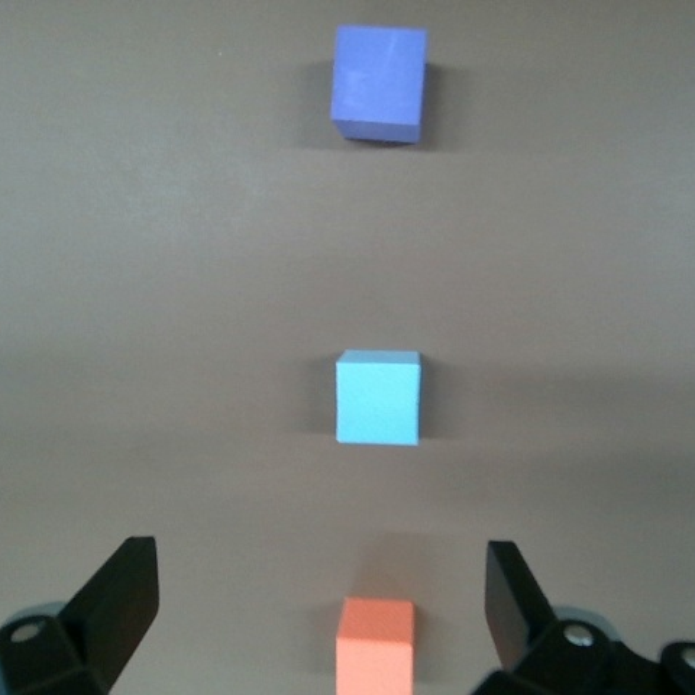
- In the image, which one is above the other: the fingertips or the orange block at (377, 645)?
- The fingertips
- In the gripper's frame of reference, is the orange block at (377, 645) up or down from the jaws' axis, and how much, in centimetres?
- 20.7 centimetres down
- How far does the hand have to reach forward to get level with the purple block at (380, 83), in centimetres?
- ~23.7 centimetres
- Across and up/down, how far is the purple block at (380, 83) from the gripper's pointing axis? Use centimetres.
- 2.4 centimetres right, 21.3 centimetres up
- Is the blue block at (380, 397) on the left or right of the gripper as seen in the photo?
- Right
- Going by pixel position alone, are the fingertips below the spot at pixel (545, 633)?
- No
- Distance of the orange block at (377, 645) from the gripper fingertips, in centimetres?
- ~33.1 centimetres
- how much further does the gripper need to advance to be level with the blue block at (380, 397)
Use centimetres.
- ~23.7 centimetres
